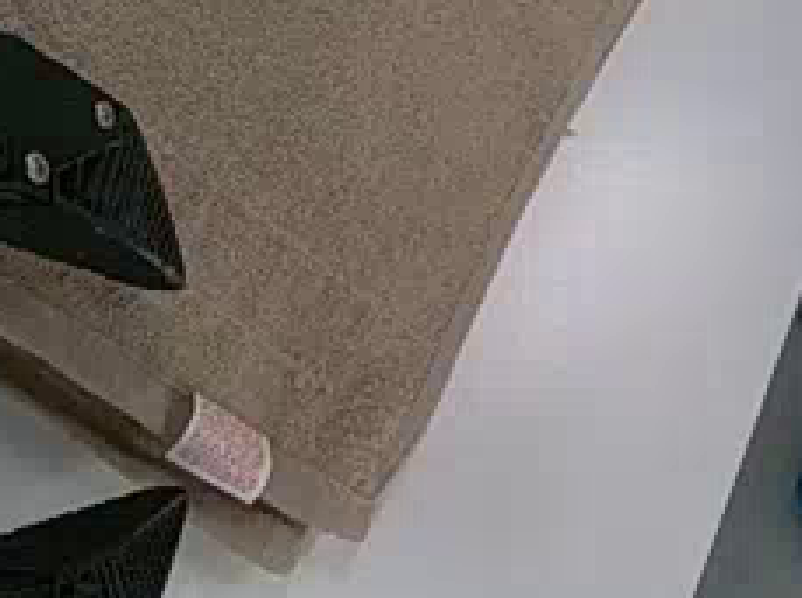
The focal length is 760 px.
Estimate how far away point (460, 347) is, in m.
0.27
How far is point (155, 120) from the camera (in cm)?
20.9
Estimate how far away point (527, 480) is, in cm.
28.8
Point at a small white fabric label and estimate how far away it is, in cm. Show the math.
Location: (222, 449)
Edge pixels: (187, 429), (269, 476)
Size in the image = √((269 - 187)² + (476 - 429)²) = 95 px
Actual size ≈ 2.6 cm
Distance from the camera = focal length × actual size / size in the image = 760 × 2.6 / 95 = 20.8 cm
